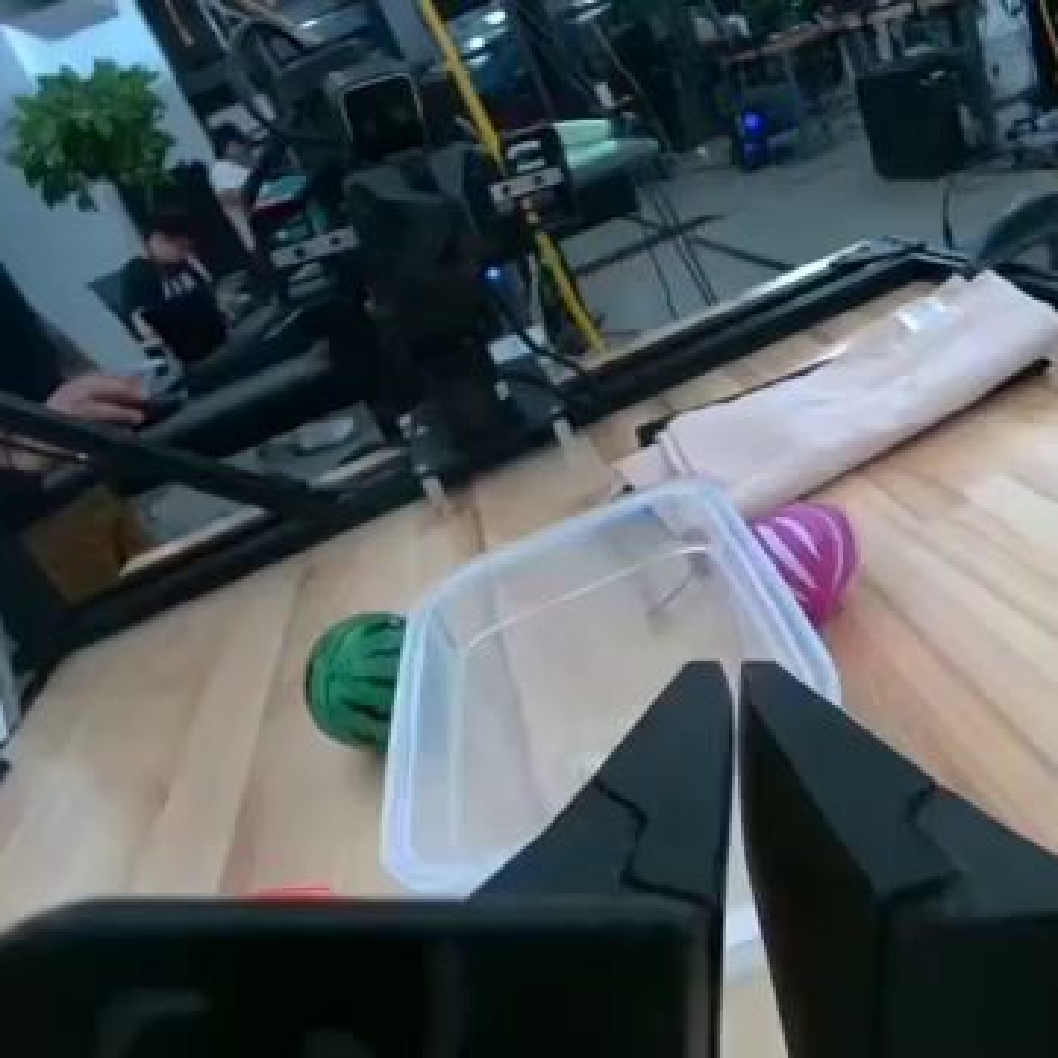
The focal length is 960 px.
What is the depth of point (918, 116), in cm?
504.8
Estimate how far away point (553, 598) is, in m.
0.371
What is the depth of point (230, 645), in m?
0.606
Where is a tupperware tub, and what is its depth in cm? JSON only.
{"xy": [556, 630], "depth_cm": 37.4}
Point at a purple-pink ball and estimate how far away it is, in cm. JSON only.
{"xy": [806, 533], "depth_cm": 39.0}
